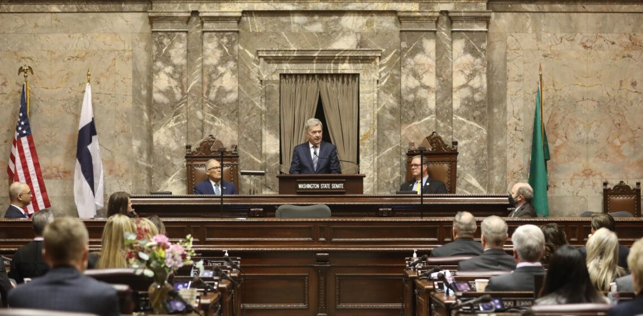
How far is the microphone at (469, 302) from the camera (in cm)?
918.7
